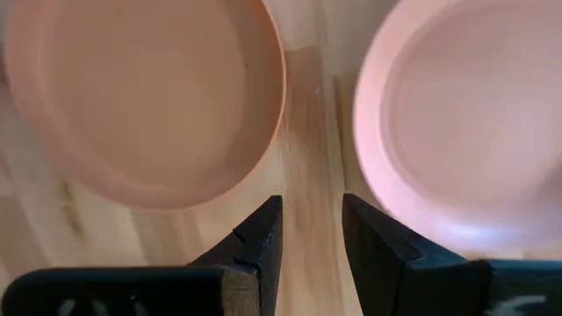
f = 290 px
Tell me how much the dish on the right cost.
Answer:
The photo can't show how much the dish on the right cost.
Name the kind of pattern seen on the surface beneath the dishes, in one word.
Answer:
Woodgrain
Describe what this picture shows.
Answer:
Two round pinkish dishes sit on a light wooden surface, with the black fingers of a gripper reaching in from the bottom edge.
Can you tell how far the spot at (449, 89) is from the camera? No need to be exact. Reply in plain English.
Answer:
Along the camera's viewing axis, the spot at (449, 89) is 20cm out.
